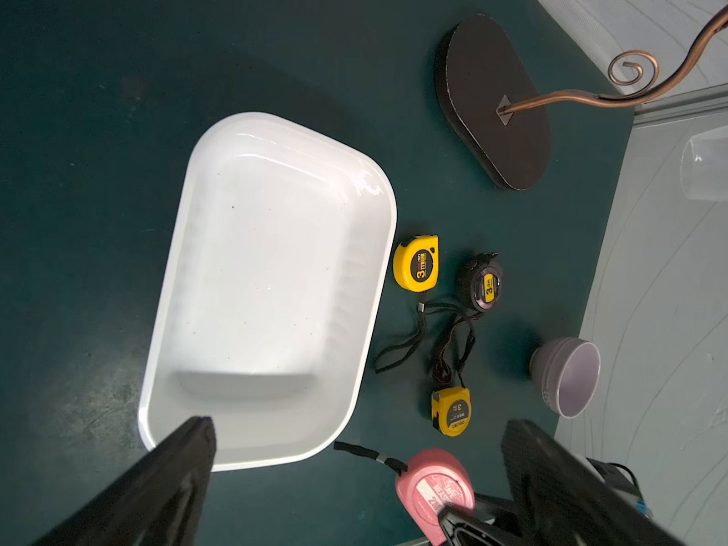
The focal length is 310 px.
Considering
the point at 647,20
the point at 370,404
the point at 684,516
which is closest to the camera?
the point at 370,404

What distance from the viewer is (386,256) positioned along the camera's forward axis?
27.1 cm

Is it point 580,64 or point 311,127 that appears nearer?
point 311,127

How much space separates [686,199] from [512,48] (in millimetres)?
421

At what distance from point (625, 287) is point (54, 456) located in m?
0.788

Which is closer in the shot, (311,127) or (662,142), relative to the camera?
(311,127)

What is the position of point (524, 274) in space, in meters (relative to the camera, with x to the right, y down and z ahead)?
(0.236, 0.001, 0.453)

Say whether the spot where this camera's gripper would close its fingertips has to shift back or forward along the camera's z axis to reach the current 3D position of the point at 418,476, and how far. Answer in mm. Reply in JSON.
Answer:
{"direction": "forward", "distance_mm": 167}

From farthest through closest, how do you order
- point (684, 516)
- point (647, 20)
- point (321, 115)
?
1. point (684, 516)
2. point (647, 20)
3. point (321, 115)

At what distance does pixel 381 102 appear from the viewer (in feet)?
1.012

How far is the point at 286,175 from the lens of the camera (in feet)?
0.906

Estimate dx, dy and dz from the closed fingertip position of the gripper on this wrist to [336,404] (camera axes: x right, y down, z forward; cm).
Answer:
(-2.4, 6.4, 18.4)

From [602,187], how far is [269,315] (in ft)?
1.883

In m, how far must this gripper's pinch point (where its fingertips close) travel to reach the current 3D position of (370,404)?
0.279

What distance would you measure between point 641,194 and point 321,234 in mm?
613

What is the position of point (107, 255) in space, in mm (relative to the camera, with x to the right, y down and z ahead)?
(-192, -12, 226)

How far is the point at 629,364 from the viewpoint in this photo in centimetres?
54.2

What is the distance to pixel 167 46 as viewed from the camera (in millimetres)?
223

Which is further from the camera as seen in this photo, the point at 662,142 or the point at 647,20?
the point at 662,142

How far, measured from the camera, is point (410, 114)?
0.326 m

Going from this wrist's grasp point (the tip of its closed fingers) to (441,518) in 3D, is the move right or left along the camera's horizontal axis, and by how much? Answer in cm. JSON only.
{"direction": "right", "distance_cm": 6.7}

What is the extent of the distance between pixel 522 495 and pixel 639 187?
685mm

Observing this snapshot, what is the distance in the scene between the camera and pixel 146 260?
0.780 ft

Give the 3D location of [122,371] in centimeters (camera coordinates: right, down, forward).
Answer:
(-19.2, 7.3, 24.2)

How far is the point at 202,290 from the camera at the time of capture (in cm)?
25.9

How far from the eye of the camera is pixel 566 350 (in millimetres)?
453

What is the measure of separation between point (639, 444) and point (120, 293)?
74.9 cm
